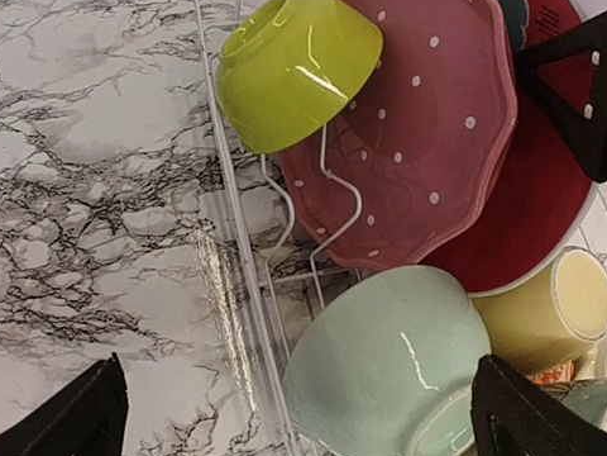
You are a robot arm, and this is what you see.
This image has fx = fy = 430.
Okay, the rack versus the lime-green ceramic bowl: which one's closer to the camera? -> lime-green ceramic bowl
Determine the physical width of the lime-green ceramic bowl. Report lengths in centimetres. Leave out the unit. -> 9.4
Q: distance between the lime-green ceramic bowl near (299, 61) and the yellow mug near (548, 321) (centimetres)? Leave out the unit. -> 18.8
the depth at the yellow mug (centimetres)? Leave out the unit. -> 18.4
